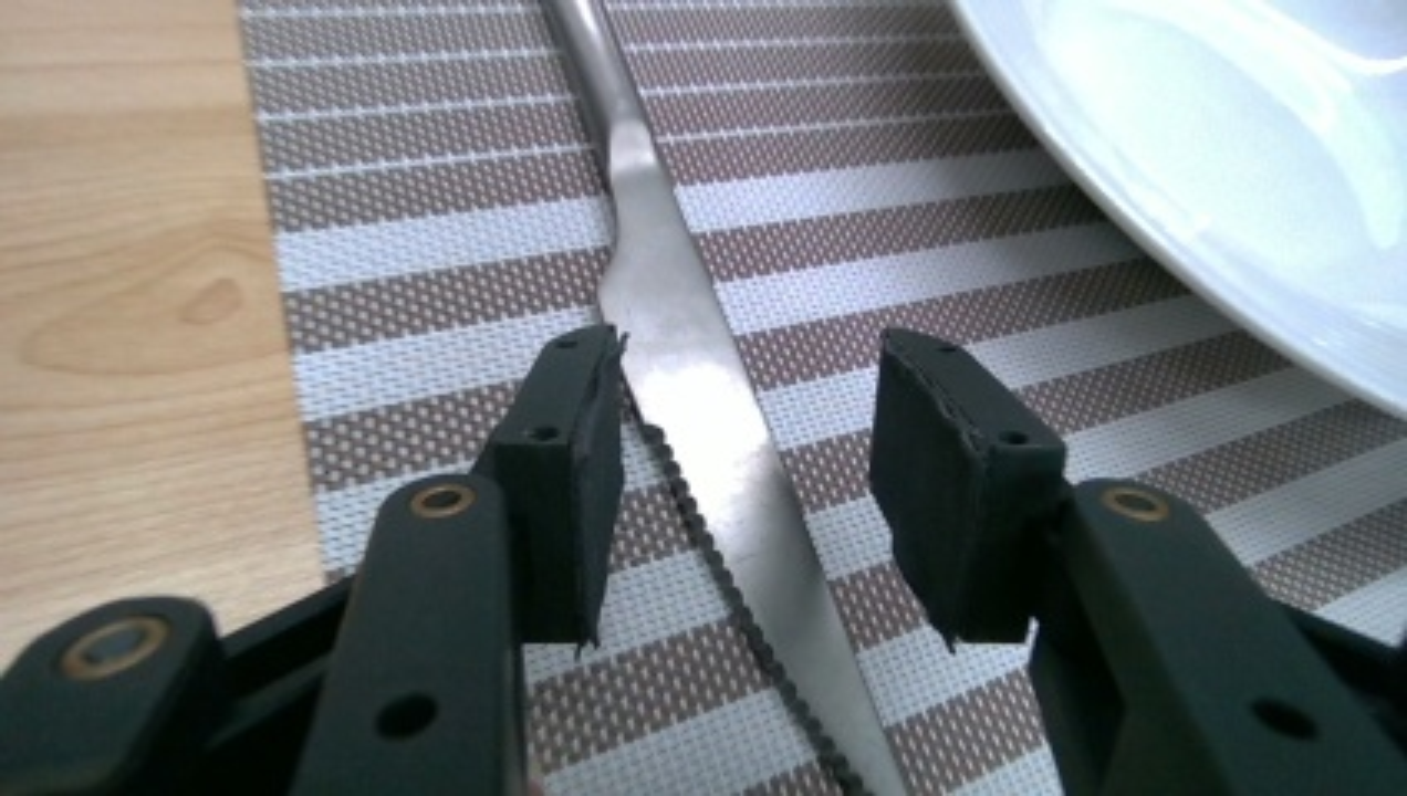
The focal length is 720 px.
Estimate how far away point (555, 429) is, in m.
0.07
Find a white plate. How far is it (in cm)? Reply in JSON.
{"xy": [1246, 150], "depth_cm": 18.5}
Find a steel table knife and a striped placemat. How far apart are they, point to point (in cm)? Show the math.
Steel table knife: at (665, 313), depth ≈ 12.5 cm
Striped placemat: at (416, 250), depth ≈ 12.2 cm
Offset in the image plane ≈ 4.3 cm
Depth offset = 12.5 − 12.2 = 0.3 cm
Distance = √(offset in the image plane² + depth offset²) = √(4.3² + 0.3²) = 4.3 cm
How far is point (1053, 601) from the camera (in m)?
0.07
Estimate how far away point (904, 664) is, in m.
0.11
